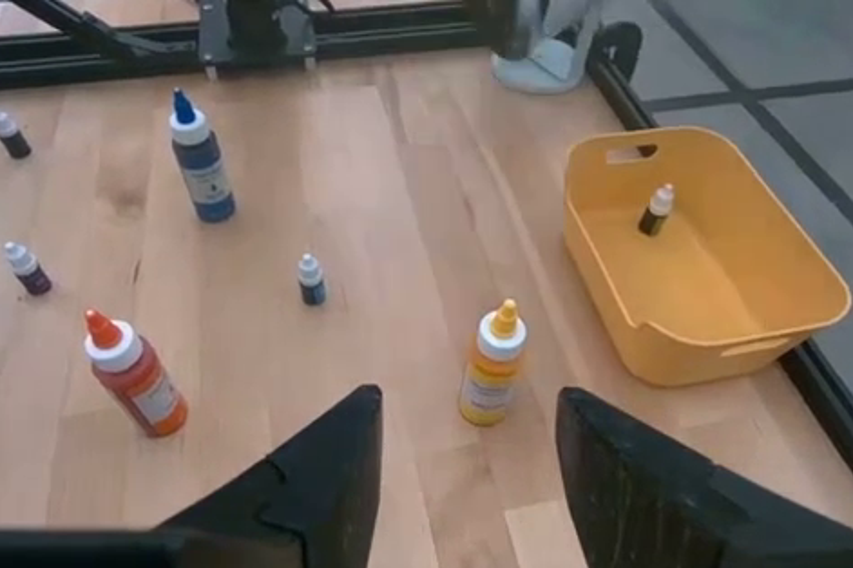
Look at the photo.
### Suppose two grippers wait at opposite side edges of the image. Which one, right or left, has the shorter reach to the orange bottle at [131, 373]?
Left.

### Pushing the orange bottle at [131, 373] leftward: does that bring it nearer the image centre?
No.

